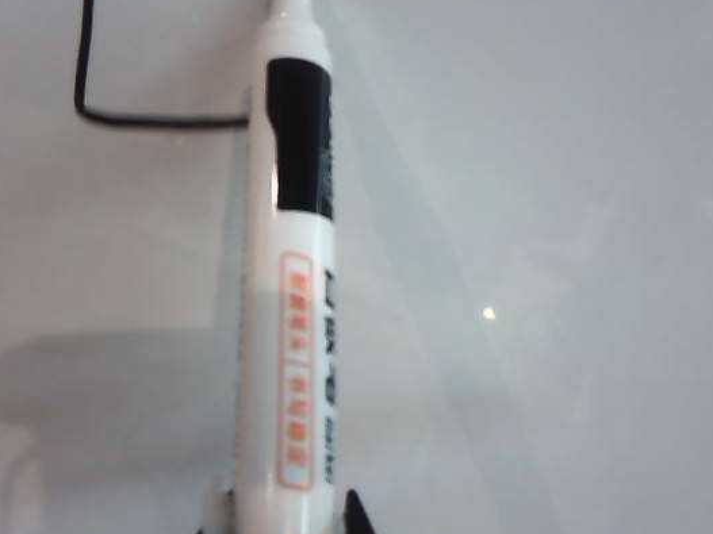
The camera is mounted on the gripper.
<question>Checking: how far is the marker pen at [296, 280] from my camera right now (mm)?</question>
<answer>93 millimeters</answer>
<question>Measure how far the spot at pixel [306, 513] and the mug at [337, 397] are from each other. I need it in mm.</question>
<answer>not in the image</answer>
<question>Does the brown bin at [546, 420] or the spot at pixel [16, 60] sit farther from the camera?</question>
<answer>not visible</answer>
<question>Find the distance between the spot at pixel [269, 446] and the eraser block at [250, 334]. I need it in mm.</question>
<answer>not in the image</answer>
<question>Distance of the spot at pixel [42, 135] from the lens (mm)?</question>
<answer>154 millimeters</answer>
